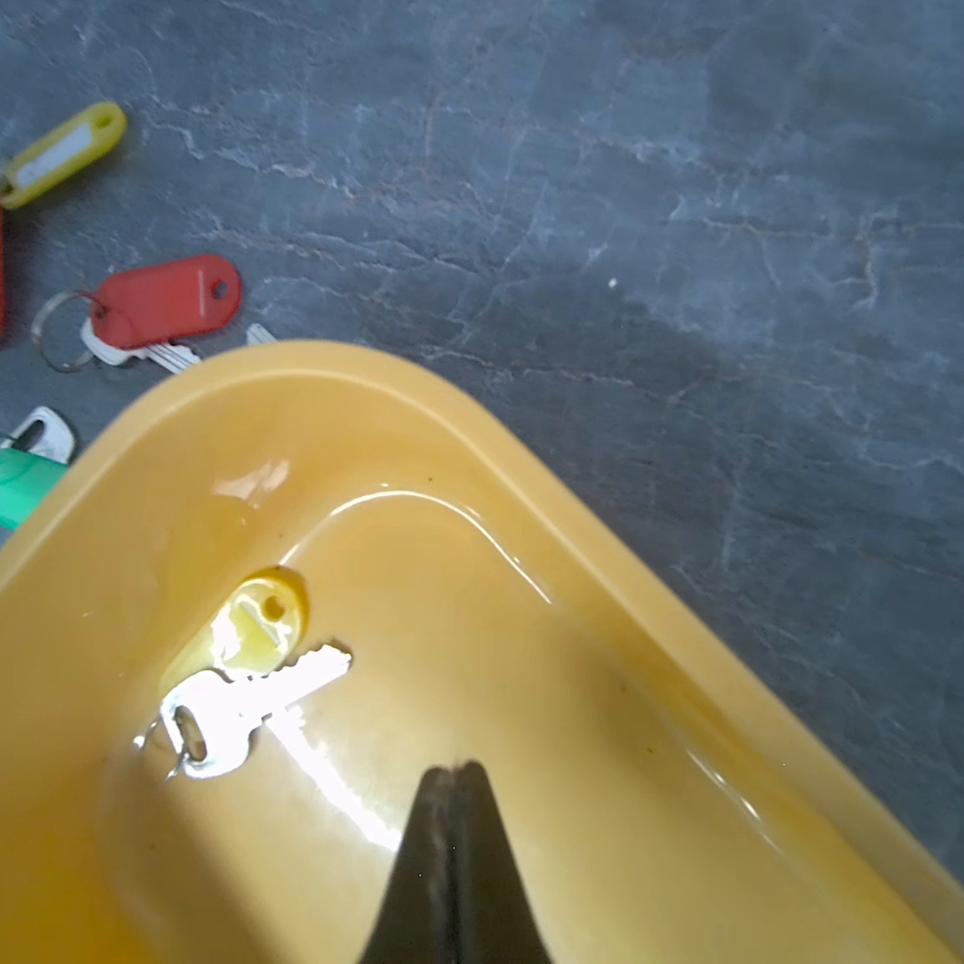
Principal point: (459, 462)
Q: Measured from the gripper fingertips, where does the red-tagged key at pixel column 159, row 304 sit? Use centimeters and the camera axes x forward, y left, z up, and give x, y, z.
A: 7.3, 8.8, 9.4
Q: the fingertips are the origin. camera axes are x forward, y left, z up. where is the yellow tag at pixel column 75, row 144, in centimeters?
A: 8.3, 12.0, 14.4
